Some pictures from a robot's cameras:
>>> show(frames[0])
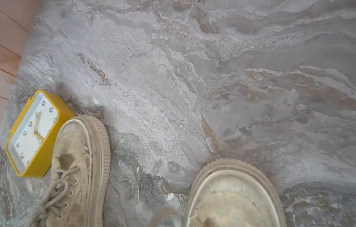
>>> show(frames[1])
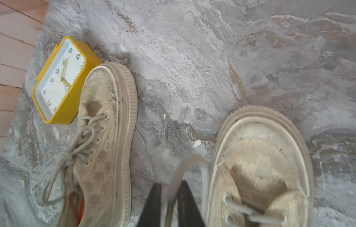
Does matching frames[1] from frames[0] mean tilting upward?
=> No.
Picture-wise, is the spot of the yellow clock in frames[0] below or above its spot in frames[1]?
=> Below.
